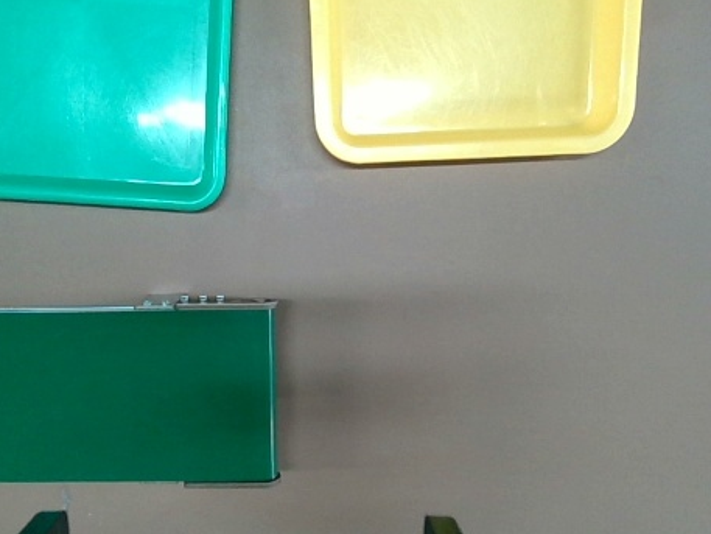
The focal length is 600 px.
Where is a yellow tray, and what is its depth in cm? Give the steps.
Location: (462, 45)
Edges: (313, 49), (637, 49)
Span in pixels = 637 - 313 = 324 px
Actual span ~ 26.5 cm
Distance from the camera = focal length * actual span / span in pixels = 600 * 26.5 / 324 = 49.1 cm
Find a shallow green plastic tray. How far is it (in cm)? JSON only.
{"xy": [78, 49], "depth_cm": 51.5}
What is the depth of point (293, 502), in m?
0.595
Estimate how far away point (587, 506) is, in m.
0.594
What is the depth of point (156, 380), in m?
0.498
